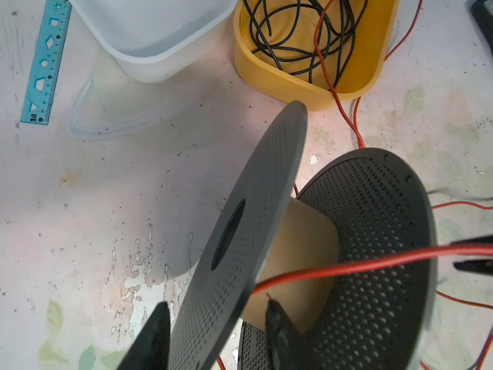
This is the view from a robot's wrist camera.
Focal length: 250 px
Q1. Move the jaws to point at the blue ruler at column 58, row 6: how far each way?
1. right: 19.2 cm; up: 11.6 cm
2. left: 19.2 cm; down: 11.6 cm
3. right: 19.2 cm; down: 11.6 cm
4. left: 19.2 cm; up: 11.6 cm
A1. 4

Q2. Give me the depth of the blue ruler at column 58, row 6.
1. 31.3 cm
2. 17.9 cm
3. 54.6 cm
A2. 1

